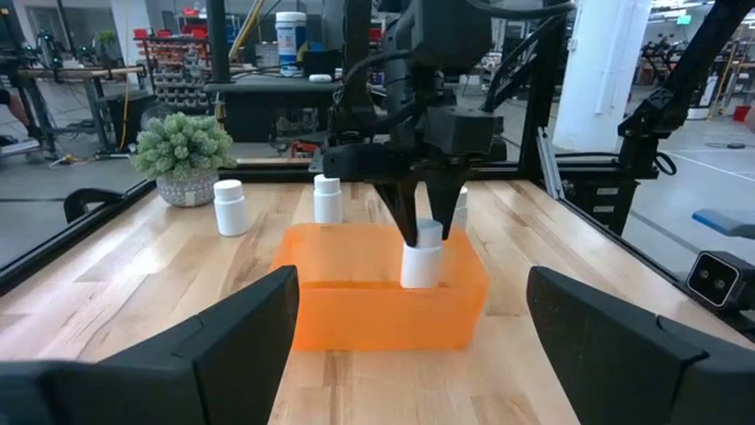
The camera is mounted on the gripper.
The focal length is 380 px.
Query: How far does the orange basket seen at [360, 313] lie from the point of view of this shot?
Result: 329 mm
Query: how far to strafe and how far to raise or lower to aim at the orange basket
Result: Left 28 mm / down 136 mm
